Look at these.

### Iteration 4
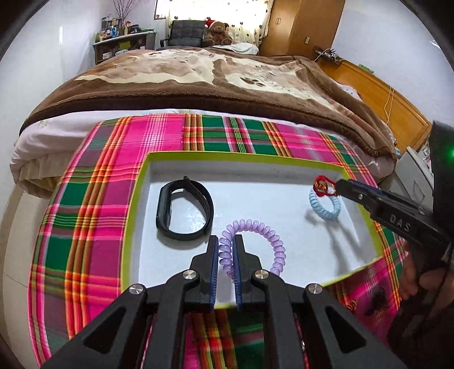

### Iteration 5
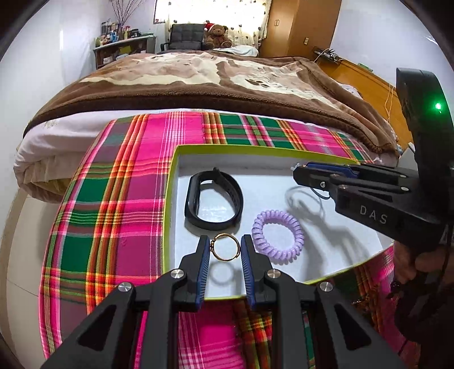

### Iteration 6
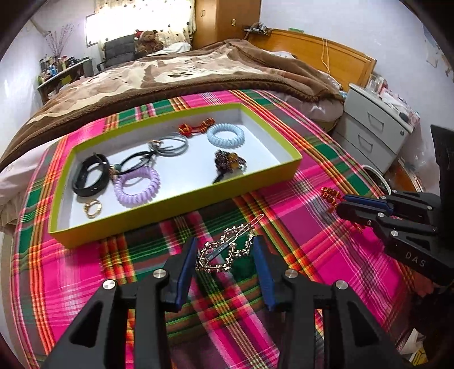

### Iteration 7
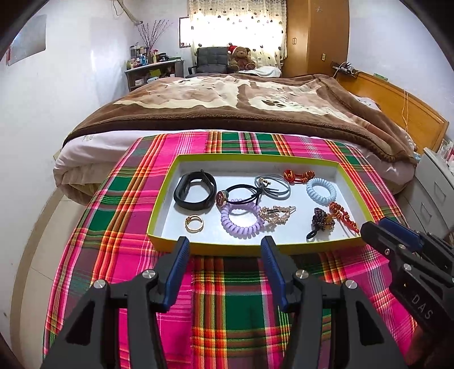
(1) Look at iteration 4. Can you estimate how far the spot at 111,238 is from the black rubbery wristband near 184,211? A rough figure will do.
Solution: ~82 millimetres
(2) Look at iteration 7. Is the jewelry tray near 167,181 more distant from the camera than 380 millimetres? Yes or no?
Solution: no
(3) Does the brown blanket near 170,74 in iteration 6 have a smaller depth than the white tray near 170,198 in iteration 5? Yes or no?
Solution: no
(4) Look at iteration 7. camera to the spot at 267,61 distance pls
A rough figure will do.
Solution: ~1898 millimetres
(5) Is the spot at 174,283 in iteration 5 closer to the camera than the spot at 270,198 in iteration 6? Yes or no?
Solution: yes
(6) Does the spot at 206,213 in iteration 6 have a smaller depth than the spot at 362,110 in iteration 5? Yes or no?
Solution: yes
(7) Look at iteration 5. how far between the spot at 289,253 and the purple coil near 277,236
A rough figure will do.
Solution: ~22 millimetres
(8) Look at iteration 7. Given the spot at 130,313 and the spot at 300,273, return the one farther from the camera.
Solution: the spot at 300,273
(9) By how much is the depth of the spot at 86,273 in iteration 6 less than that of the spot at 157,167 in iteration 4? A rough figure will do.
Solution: 74 millimetres
